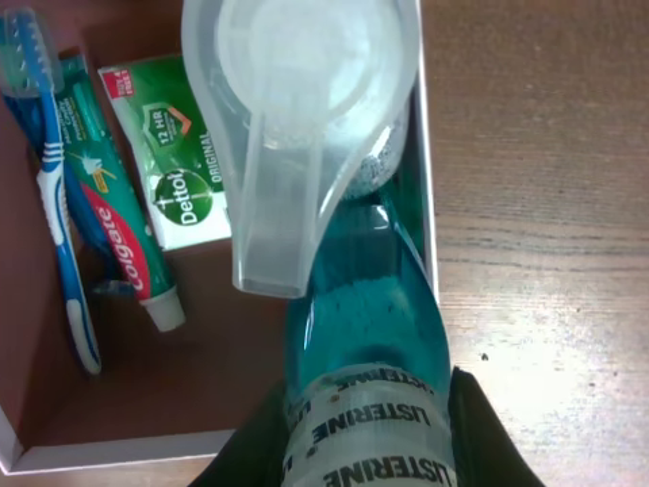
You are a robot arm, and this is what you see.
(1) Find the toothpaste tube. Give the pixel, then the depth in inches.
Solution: (118, 232), 9.2 in
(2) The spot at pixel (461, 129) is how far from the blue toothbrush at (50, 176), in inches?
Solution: 8.3 in
